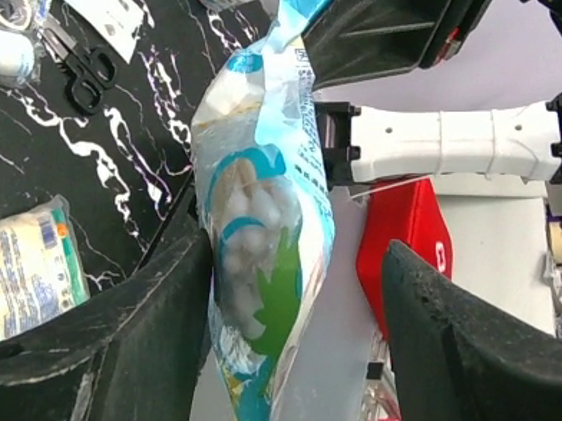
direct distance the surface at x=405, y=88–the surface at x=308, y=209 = 76 centimeters
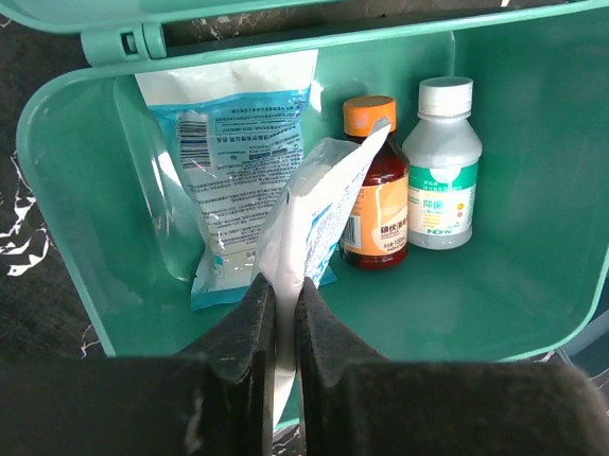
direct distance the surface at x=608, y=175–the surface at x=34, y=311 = 32 centimeters
